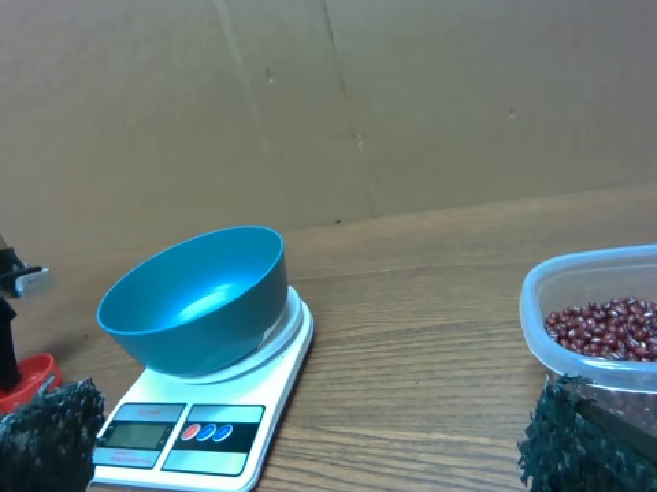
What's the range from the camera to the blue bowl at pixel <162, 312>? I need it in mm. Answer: 439
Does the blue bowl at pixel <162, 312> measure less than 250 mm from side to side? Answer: yes
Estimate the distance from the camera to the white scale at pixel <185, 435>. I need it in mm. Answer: 334
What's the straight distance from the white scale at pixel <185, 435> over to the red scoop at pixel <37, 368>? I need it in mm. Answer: 249
